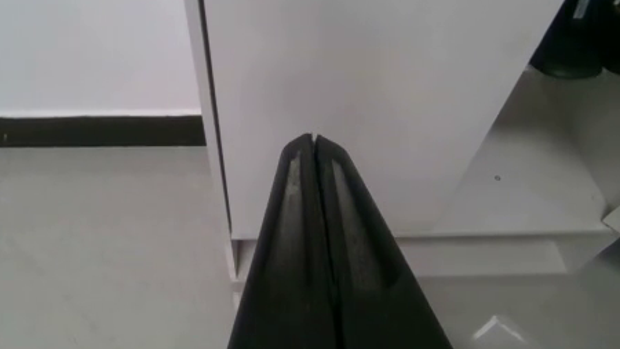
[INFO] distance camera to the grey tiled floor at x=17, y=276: 52.9 centimeters.
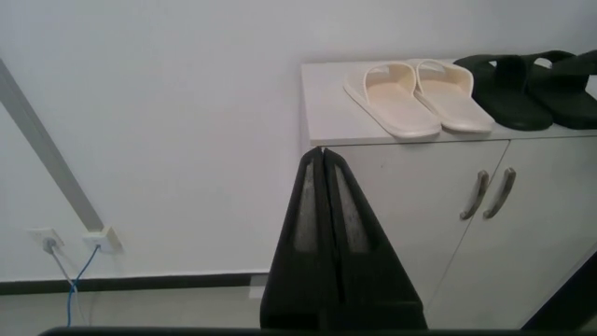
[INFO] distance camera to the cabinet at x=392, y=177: 34.9 centimeters.
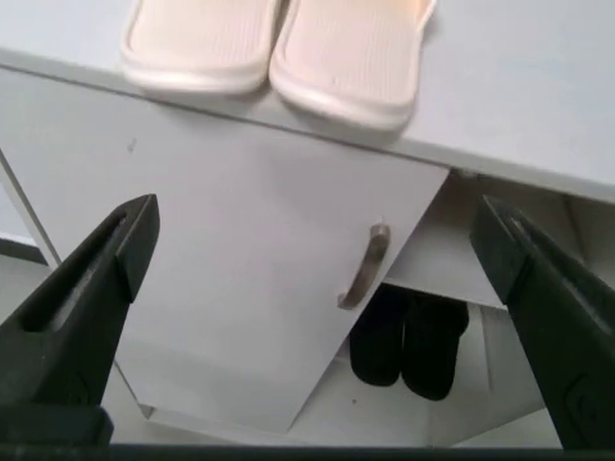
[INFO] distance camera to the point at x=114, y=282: 9.3 centimeters.
